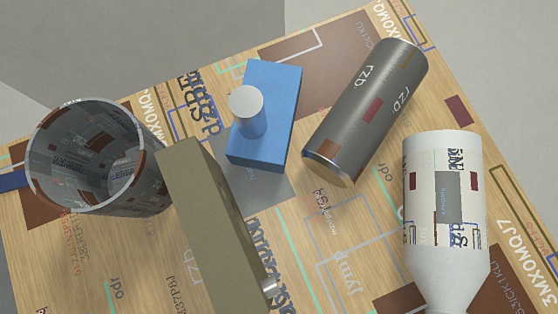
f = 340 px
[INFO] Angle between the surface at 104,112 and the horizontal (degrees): 89°
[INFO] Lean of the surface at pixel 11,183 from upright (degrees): 89°
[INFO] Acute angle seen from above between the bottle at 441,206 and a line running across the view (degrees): 85°
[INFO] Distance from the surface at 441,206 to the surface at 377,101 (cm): 9.4 centimetres
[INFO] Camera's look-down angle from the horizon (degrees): 76°
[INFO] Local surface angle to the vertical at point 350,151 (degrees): 71°
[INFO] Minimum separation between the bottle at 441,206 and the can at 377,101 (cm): 1.4 centimetres
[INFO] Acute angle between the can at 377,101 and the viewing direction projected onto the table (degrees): 40°
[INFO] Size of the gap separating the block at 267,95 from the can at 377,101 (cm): 1.2 centimetres
